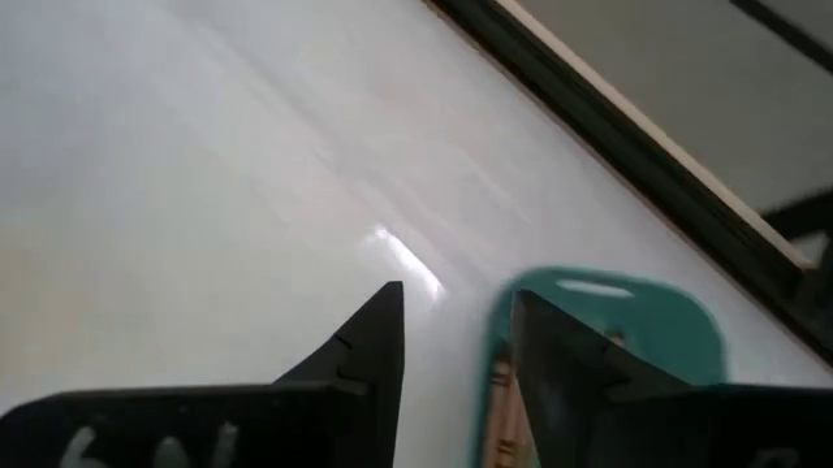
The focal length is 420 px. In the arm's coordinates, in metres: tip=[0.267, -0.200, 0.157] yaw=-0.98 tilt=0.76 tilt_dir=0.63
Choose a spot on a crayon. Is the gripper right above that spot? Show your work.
Crayon: at (500, 391)
Going straight down, the gripper lands at: (448, 364)
Gap right in the image ≈ 0.027 m
Gap up in the image ≈ -0.014 m
Image right, in the arm's axes = (cos(yaw), sin(yaw)) = (cos(-0.98), sin(-0.98)) = (0.557, -0.830)
Image up, in the arm's axes = (-sin(yaw), cos(yaw)) = (0.830, 0.557)
Move = gap right · image right + gap up · image up = 0.027 · (0.557, -0.830) + (-0.014) · (0.830, 0.557) = (0.003, -0.030) m
Goal = tip + move = (0.267, -0.200) + (0.003, -0.030) = (0.270, -0.230) m
Length of the move = √(0.003² + (-0.030)²) = 0.030 m
Lined up (within 0.02 m)? 0.030 ≥ 0.02, so no
